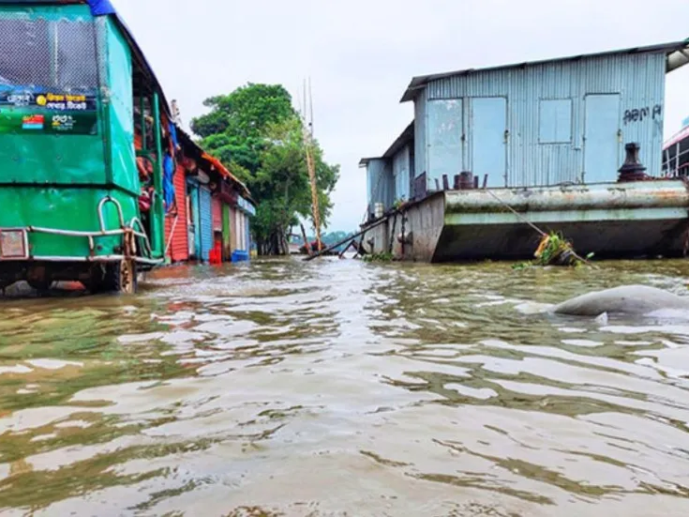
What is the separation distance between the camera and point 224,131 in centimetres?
3119

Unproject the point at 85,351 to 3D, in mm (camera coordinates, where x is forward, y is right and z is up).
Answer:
(2754, -1373, -493)

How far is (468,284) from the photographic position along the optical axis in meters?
5.87

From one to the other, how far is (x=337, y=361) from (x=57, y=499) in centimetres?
139

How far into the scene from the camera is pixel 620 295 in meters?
3.59

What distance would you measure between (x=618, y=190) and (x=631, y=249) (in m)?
1.80

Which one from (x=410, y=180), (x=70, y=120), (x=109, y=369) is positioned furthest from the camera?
(x=410, y=180)

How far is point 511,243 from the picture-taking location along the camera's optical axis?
10335 mm

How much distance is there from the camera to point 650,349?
2527mm

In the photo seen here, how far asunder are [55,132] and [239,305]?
242 cm

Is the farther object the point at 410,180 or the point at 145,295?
the point at 410,180

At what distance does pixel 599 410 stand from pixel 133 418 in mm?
1570

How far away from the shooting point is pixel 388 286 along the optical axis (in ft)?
19.9

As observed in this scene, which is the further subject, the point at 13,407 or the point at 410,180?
the point at 410,180

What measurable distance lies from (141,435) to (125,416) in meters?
0.22

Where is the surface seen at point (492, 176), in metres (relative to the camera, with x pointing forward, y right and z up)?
(13.13, 3.85, 2.12)

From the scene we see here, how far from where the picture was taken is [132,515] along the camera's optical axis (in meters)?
1.10

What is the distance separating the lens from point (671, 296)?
142 inches

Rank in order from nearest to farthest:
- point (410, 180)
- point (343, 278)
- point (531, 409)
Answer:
point (531, 409), point (343, 278), point (410, 180)

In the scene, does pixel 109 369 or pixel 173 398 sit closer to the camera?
pixel 173 398

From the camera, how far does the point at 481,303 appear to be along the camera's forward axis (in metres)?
4.28

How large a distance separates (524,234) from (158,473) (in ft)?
31.6

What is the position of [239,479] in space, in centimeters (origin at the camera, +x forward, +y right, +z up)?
(126, -26, -54)
